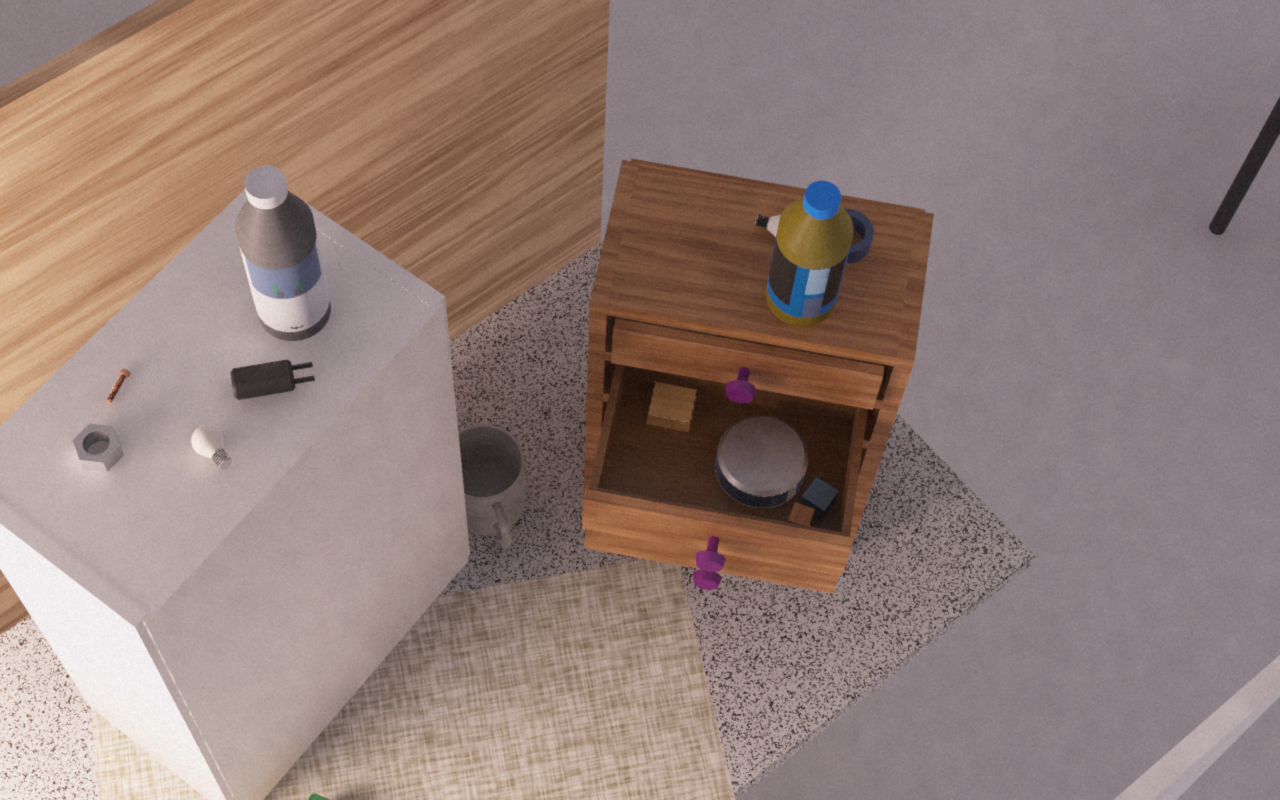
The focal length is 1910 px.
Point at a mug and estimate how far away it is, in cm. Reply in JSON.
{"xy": [492, 480], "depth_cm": 208.1}
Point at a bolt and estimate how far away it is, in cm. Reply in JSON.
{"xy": [118, 384], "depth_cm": 151.8}
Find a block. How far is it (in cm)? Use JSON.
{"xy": [801, 514], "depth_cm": 176.6}
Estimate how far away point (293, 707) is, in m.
1.827
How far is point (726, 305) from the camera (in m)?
1.705
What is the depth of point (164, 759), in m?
1.888
